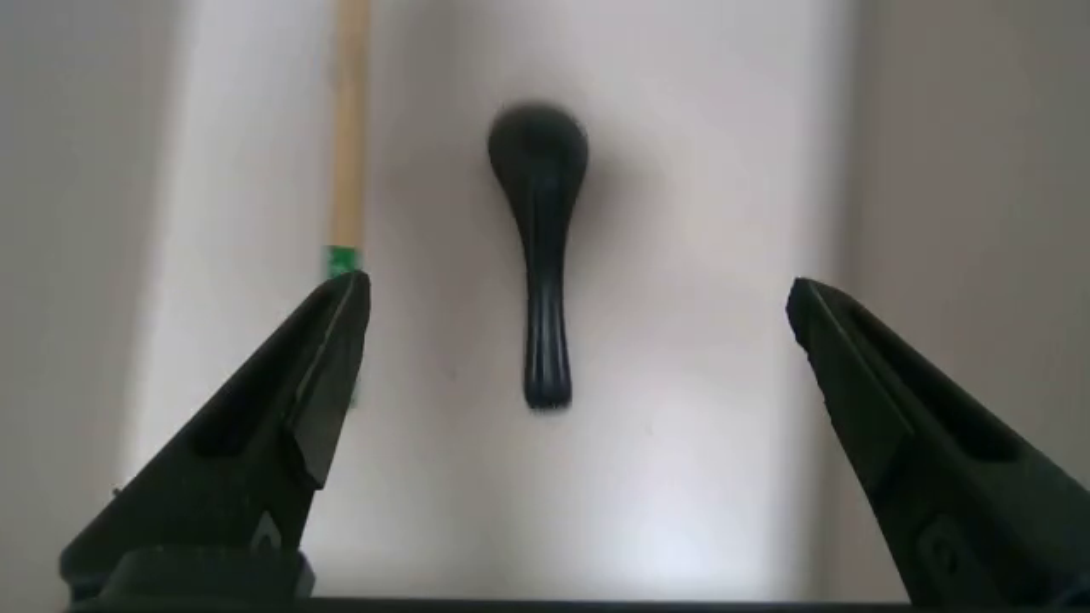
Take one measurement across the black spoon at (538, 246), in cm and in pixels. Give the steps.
Real size: about 14.0 cm
Edge pixels: (538, 104), (538, 407)
Size in the image = 407 - 104 = 303 px
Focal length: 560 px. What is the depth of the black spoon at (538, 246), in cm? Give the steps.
Depth = focal length * real size / size in the image = 560 * 14.0 / 303 = 25.9 cm
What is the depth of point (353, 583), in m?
0.258
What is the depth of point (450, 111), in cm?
26.4
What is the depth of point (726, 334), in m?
0.273
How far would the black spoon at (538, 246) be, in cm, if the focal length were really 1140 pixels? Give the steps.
Depth = focal length * real size / size in the image = 1140 * 14.0 / 303 = 52.7 cm
